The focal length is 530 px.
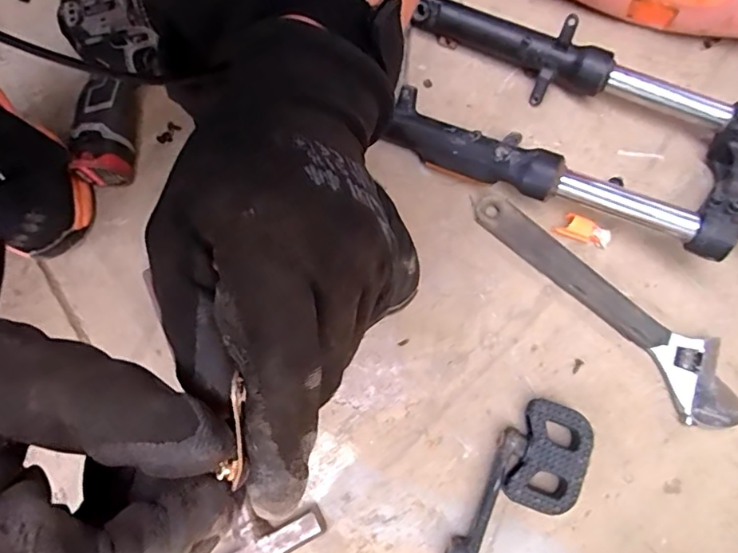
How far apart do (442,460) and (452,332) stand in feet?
0.369

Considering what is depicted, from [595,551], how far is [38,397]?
17.56 inches

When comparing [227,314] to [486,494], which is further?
[486,494]

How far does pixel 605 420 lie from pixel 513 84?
34.8 centimetres

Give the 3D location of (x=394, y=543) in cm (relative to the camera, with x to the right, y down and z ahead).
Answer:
(2.2, 22.5, 44.4)

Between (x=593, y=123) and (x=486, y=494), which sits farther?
(x=593, y=123)

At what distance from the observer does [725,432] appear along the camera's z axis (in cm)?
44.4

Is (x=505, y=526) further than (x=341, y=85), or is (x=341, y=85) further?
(x=505, y=526)

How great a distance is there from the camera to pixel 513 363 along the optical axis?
0.474 meters

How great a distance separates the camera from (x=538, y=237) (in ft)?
1.623

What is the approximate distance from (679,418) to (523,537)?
17.2cm

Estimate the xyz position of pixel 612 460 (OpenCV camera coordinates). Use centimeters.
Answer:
(21.3, 16.2, 44.9)

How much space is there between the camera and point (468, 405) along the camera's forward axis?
1.531ft

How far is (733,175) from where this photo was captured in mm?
463

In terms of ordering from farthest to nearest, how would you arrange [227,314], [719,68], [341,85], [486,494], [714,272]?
[719,68], [714,272], [486,494], [341,85], [227,314]

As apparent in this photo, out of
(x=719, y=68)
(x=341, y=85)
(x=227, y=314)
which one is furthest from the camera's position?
(x=719, y=68)

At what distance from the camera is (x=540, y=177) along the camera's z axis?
1.526 feet

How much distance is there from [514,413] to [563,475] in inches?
2.52

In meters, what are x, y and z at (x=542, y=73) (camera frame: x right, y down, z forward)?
(0.174, -0.203, 0.524)

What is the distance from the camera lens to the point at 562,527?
0.436 metres

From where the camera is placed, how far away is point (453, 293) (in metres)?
0.491

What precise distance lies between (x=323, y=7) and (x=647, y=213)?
35.3 centimetres

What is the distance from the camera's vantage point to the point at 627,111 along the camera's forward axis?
1.733 ft
